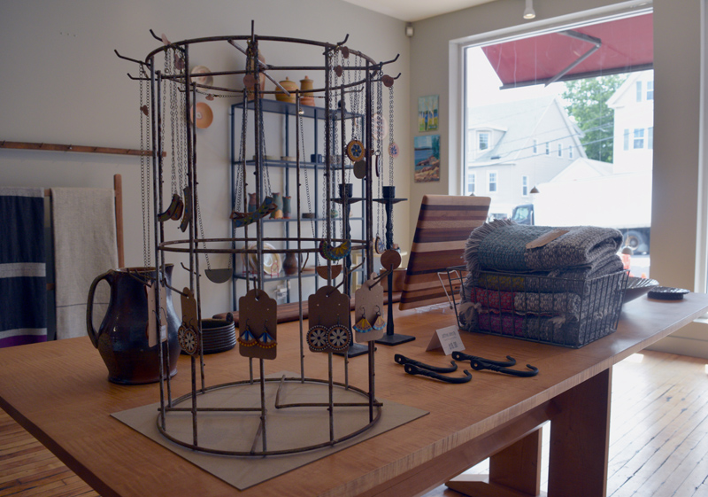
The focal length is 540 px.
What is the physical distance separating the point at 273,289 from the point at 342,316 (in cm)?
335

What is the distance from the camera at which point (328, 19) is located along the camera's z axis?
14.4 ft

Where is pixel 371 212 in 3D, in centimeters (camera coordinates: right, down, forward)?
(2, -5, 77)

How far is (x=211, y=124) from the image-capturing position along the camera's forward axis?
3664 mm

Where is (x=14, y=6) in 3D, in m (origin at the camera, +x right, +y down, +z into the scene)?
(-1.74, -1.24, 2.79)

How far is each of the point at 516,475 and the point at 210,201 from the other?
2613 millimetres

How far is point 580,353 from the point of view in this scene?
3.87ft

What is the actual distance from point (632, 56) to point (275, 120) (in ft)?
8.76

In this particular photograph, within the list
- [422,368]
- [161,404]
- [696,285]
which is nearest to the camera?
[161,404]

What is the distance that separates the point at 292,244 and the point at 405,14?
2366 millimetres

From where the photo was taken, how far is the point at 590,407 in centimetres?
137

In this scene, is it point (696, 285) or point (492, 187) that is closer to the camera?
point (696, 285)

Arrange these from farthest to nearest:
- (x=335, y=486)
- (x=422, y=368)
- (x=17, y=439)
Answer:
(x=17, y=439), (x=422, y=368), (x=335, y=486)

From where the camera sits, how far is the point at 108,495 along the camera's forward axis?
605mm

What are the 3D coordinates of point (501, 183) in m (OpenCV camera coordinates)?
(1.30, -0.57, 4.80)

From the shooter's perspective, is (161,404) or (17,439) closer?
(161,404)

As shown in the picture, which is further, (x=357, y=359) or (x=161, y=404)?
(x=357, y=359)

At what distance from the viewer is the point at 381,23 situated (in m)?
4.82

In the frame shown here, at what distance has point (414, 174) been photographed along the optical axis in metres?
5.11

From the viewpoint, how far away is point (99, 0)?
10.2 ft

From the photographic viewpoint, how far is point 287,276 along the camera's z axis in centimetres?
366

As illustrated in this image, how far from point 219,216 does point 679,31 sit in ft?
11.0

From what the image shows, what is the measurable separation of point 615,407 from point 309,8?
3.49m
